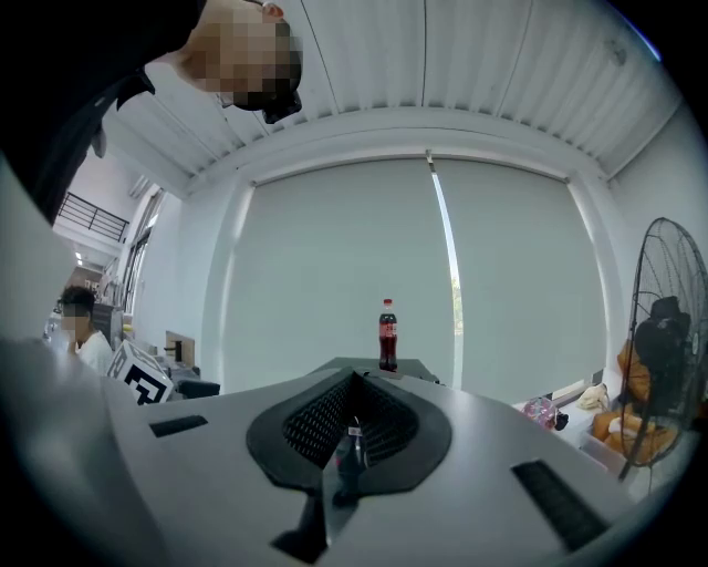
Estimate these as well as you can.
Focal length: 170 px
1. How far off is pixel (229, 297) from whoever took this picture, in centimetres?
119.0 cm
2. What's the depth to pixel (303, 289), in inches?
42.7 in
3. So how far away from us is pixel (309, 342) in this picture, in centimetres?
100.6 cm
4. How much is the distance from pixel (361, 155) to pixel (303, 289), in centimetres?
118.7 cm
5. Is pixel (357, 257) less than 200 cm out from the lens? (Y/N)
Y
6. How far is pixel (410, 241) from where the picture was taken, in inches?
40.6 in
